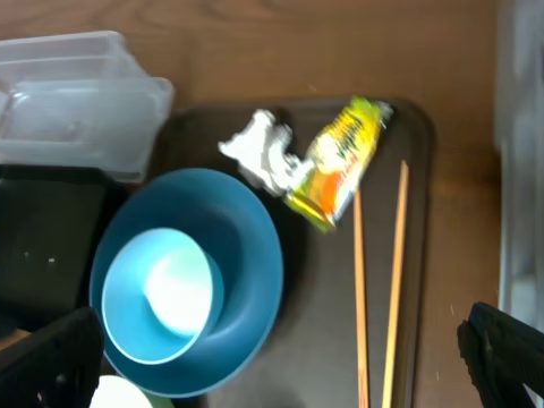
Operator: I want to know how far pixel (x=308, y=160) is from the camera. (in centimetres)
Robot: 34.6 cm
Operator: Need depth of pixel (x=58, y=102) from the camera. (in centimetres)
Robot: 53.1 cm
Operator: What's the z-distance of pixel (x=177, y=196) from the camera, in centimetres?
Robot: 37.5 cm
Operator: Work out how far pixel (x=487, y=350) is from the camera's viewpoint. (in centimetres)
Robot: 8.2 cm
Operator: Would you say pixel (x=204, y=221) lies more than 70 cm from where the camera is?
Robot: no
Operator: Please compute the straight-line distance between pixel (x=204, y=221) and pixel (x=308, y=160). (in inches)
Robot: 5.0 in
